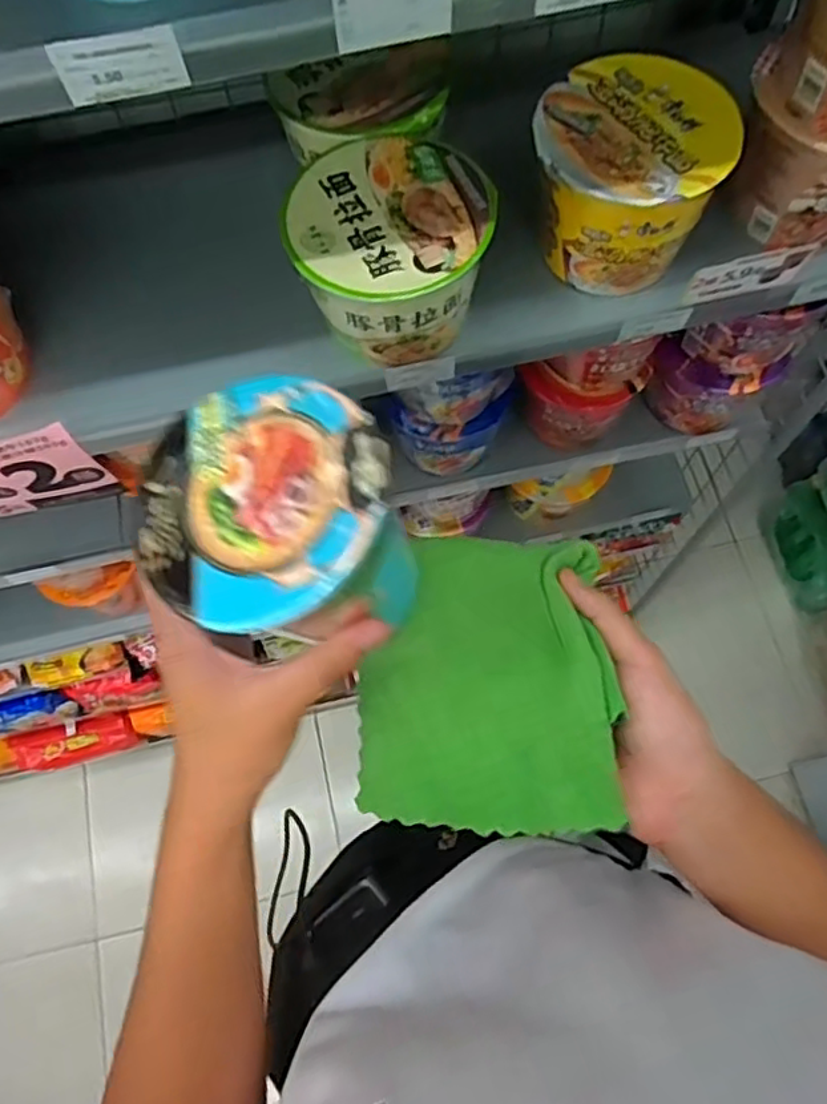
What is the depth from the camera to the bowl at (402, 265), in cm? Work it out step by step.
Edge pixels: (389, 135), (389, 367)
Actual size across the view: about 16.5 cm
Size in pixels = 367 - 135 = 232 px
Focal length: about 750 px
Distance = focal length * actual size / size in pixels = 750 * 16.5 / 232 = 53.3 cm
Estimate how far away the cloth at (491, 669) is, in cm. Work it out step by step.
Edge pixels: (483, 538), (483, 835)
Actual size across the view: about 15.9 cm
Size in pixels = 835 - 538 = 297 px
Distance = focal length * actual size / size in pixels = 750 * 15.9 / 297 = 40.2 cm
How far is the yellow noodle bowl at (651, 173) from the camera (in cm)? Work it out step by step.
Edge pixels: (634, 52), (634, 292)
Actual size across the view: about 17.6 cm
Size in pixels = 292 - 52 = 240 px
Distance = focal length * actual size / size in pixels = 750 * 17.6 / 240 = 55.0 cm
